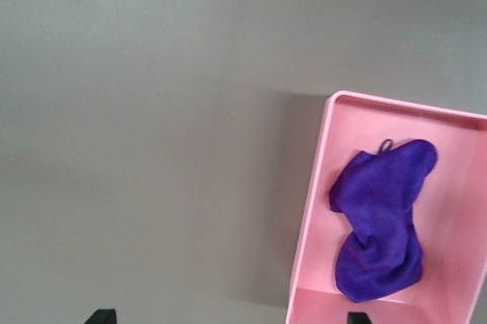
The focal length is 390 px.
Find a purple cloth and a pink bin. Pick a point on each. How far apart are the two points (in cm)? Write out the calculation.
Purple cloth: at (376, 189), depth ≈ 54.5 cm
Pink bin: at (464, 201), depth ≈ 56.4 cm
Gap across the image ≈ 13.5 cm
Depth gap = 56.4 - 54.5 = 1.9 cm
Distance = sqrt(gap across the image^2 + depth gap^2) = sqrt(13.5^2 + 1.9^2) = 13.6 cm
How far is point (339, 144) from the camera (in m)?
0.561
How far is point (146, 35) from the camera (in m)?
0.527
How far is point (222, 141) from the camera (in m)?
0.562
